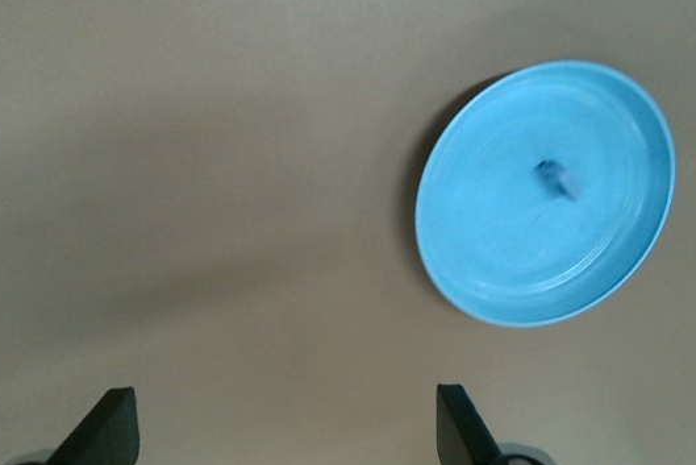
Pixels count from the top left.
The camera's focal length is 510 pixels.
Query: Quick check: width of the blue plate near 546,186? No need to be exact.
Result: About 196mm
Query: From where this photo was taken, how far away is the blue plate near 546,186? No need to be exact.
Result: About 380mm
